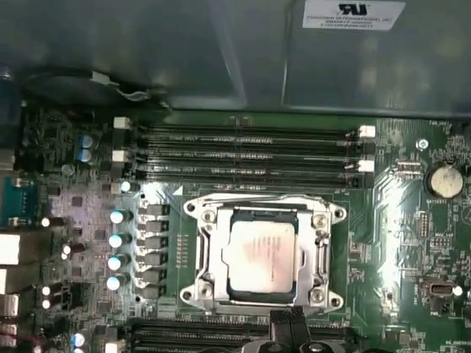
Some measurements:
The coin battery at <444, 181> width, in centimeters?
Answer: 2.3 cm
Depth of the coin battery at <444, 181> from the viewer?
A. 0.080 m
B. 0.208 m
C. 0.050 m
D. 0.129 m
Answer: B
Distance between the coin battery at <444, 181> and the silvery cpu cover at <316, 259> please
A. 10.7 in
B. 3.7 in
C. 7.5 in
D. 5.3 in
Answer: B
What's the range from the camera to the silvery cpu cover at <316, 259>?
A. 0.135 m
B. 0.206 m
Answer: B
